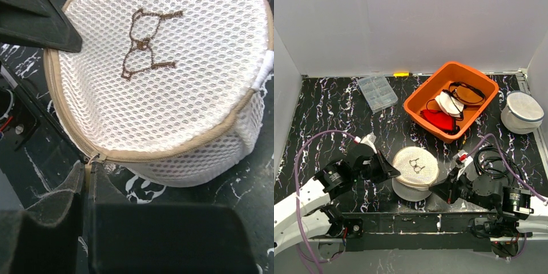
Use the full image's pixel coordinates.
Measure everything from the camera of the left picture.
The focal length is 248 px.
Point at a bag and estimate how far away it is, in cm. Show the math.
Pixel: (161, 85)
Edges: (50, 93), (258, 93)
Size in the image = 258 - 50 = 208 px
Physical size ~ 13.6 cm
Depth = focal length * physical size / size in the image = 248 * 13.6 / 208 = 16.2 cm
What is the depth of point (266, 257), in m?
0.214
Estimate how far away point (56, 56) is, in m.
0.202
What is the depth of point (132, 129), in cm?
15.7
